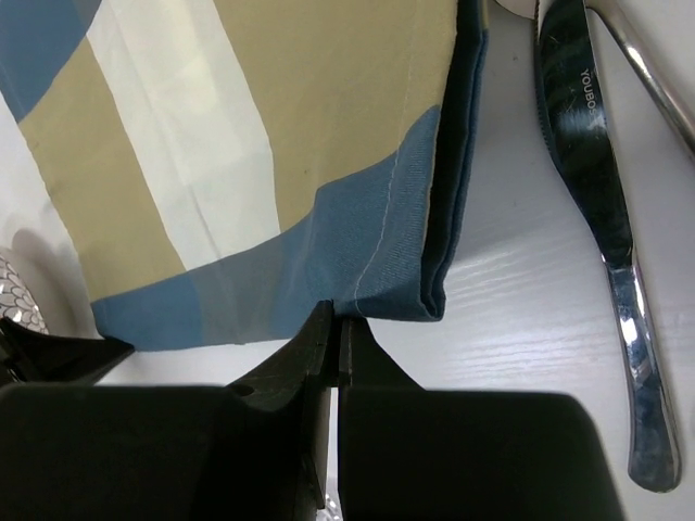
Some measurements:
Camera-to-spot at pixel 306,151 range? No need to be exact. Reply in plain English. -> From where the picture was taken, the spot at pixel 306,151 is about 24 centimeters away.
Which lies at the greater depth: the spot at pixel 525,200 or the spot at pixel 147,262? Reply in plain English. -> In terms of distance to the camera, between the spot at pixel 525,200 and the spot at pixel 147,262 the larger belongs to the spot at pixel 147,262.
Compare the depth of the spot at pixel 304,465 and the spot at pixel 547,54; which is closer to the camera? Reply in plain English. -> When the spot at pixel 304,465 and the spot at pixel 547,54 are compared by distance to the camera, the closer is the spot at pixel 304,465.
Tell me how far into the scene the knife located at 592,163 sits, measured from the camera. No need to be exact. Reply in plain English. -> The distance from the camera to the knife located at 592,163 is 16 centimeters.
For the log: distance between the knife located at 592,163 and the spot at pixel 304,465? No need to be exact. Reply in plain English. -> Measured in 3D, the distance from the knife located at 592,163 to the spot at pixel 304,465 is 15 centimeters.
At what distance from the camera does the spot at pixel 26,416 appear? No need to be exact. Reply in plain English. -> From the lens, the spot at pixel 26,416 is about 3 centimeters away.
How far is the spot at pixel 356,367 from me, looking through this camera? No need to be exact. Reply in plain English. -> The z-distance from the camera to the spot at pixel 356,367 is 9 centimeters.
